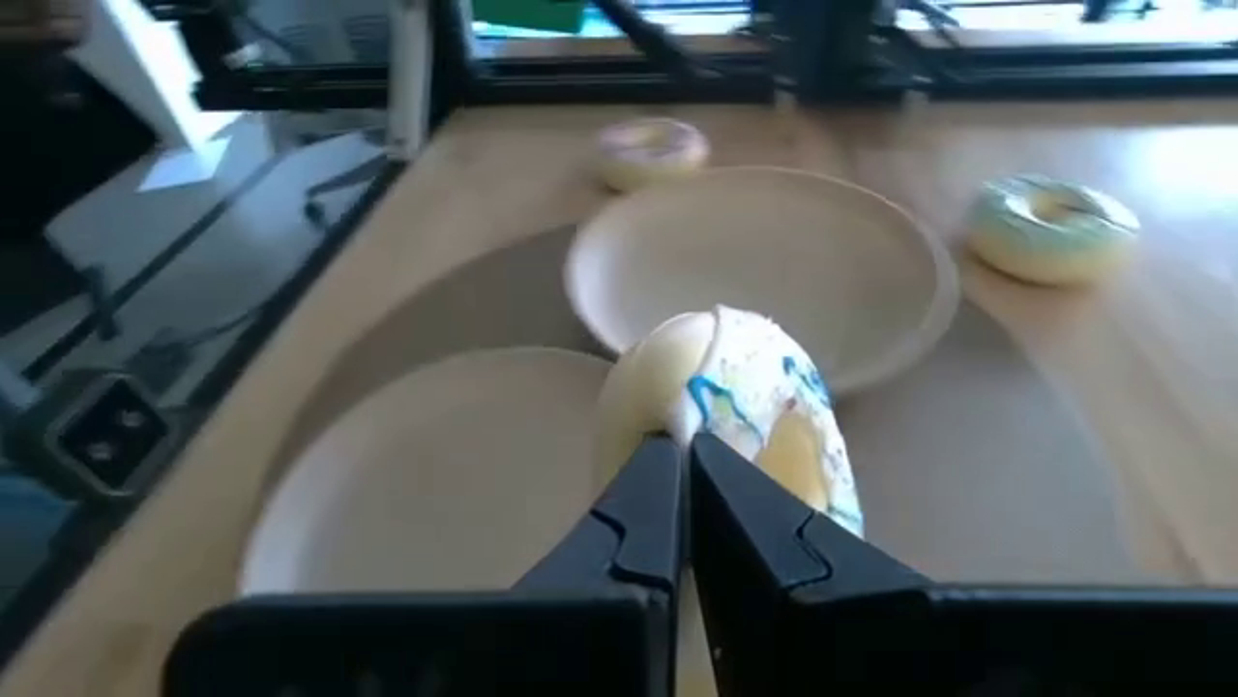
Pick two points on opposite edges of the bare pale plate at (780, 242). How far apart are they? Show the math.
Real size ≈ 19.3 cm
Edges: (577, 237), (955, 307)
Apparent size = sqrt((955 - 577)^2 + (307 - 237)^2) = 384 px
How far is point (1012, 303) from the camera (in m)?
0.339
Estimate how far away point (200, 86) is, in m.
0.614
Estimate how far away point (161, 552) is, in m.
0.265
